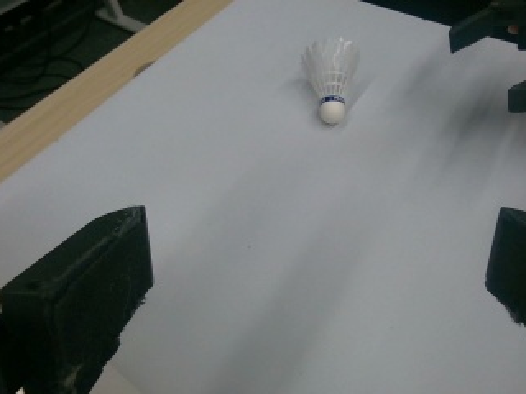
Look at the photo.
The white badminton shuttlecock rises 5 centimetres from the table.
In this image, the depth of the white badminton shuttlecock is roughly 36 centimetres.
